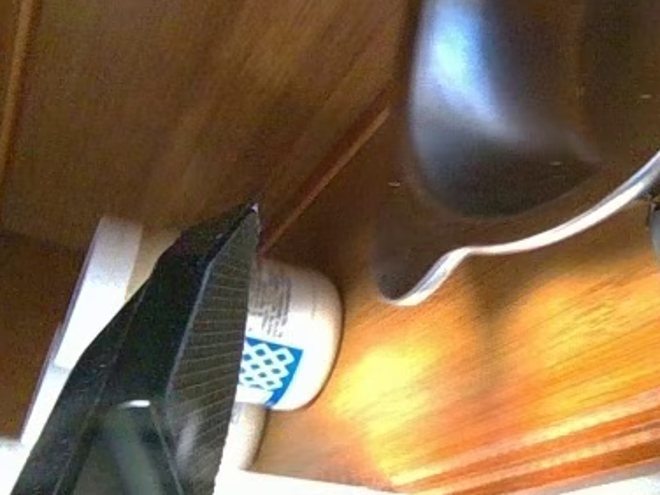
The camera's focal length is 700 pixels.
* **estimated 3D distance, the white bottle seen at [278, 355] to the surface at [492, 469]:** 126 mm.
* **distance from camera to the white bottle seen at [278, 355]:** 277 mm.
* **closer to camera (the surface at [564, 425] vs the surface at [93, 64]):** The surface at [564, 425].
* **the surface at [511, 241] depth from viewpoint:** 141 mm.
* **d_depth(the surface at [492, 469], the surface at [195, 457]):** 84 mm.
